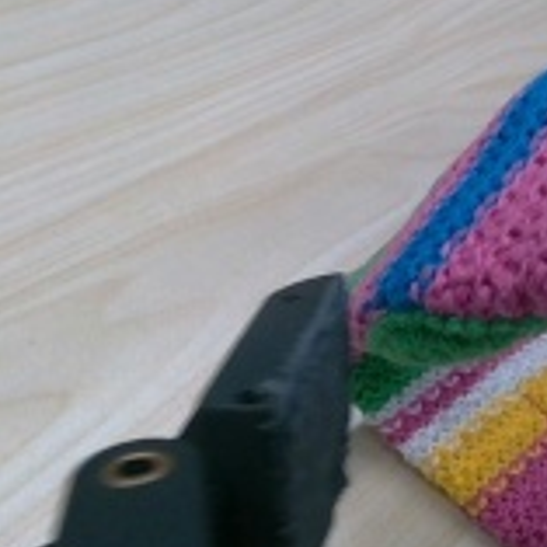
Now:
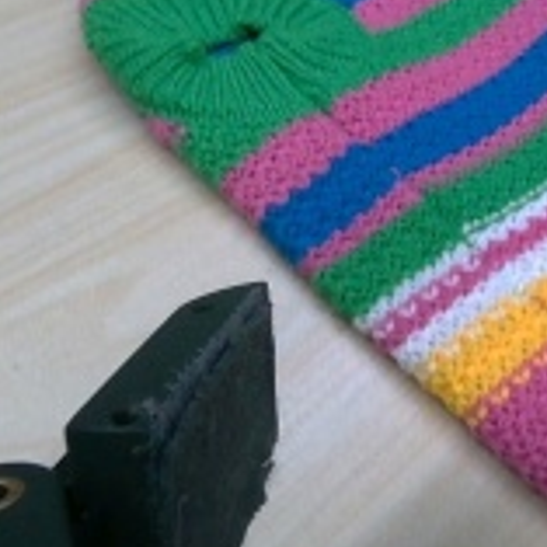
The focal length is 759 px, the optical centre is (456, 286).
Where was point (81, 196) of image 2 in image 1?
[86, 223]
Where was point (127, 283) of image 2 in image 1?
[123, 283]
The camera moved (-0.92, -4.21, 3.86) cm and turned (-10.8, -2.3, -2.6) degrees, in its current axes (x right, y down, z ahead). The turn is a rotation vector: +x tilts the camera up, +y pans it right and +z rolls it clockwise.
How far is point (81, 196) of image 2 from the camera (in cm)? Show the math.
Same point in image 1: (86, 223)
Lens distortion: small
Corrected for the turn = (86, 223) rotated by (10.8, 2.3, 2.6) degrees = (117, 61)
Parallax in y = 61 - 196 = -135 px
Pixels from centre = 61 - 286 = -225 px
Depth = (focal length · move down - pixels from centre · move ahead) / parallax = (759 · (-4.21) - (-225) · 3.86) / (-135) = (-3195.39 - (-868.5)) / (-135) = -2326.89 / (-135) = 17.2 cm
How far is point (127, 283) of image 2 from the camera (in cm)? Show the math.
Same point in image 1: (123, 283)
Lens distortion: small
Corrected for the turn = (123, 283) rotated by (10.8, 2.3, 2.6) degrees = (156, 125)
Parallax in y = 125 - 283 = -158 px
Pixels from centre = 125 - 286 = -161 px
Depth = (focal length · move down - pixels from centre · move ahead) / parallax = (759 · (-4.21) - (-161) · 3.86) / (-158) = (-3195.39 - (-621.46)) / (-158) = -2573.93 / (-158) = 16.3 cm
